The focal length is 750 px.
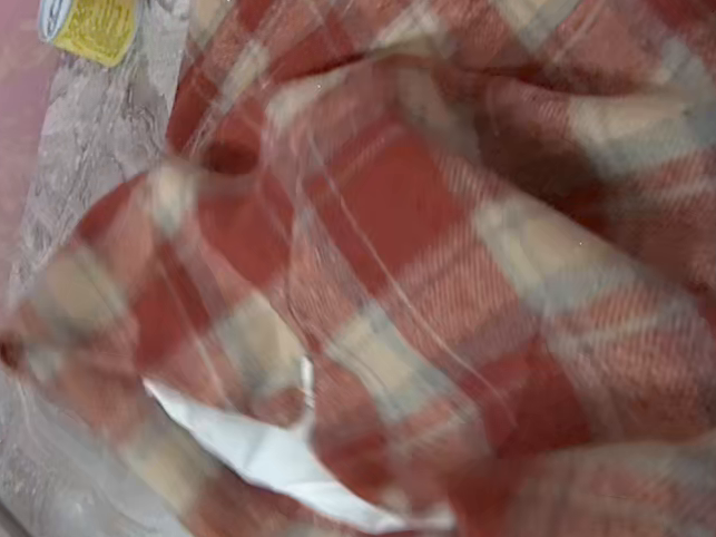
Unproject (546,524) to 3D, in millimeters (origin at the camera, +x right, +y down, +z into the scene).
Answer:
(52, 69, 231)

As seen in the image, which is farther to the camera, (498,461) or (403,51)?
(403,51)

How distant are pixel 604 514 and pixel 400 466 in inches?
3.25

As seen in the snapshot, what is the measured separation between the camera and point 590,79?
308 millimetres

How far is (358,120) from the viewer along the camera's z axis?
31.3 cm

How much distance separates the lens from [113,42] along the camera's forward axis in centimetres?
60.2

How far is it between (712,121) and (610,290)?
66 mm

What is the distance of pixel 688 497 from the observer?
0.710 feet

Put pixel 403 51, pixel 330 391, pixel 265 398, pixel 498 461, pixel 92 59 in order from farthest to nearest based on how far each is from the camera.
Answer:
1. pixel 92 59
2. pixel 403 51
3. pixel 265 398
4. pixel 330 391
5. pixel 498 461

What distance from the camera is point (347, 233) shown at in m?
0.309

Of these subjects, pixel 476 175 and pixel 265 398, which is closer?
pixel 476 175

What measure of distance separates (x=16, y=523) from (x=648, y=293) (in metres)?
0.552

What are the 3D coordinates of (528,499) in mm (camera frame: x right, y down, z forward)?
(49, 65, 240)

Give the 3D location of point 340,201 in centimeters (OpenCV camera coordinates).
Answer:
(-1.0, -2.6, 31.1)

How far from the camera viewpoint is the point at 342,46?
1.356ft

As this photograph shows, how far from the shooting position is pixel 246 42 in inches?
18.87

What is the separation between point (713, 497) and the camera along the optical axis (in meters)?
0.215

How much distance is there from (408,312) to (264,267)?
87 millimetres

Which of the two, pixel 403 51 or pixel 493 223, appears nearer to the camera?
pixel 493 223

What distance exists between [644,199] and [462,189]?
0.199ft

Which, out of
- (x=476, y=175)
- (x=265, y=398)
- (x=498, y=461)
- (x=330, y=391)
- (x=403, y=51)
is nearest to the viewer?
(x=498, y=461)

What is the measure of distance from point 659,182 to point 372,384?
0.401 ft

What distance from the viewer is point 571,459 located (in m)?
0.240
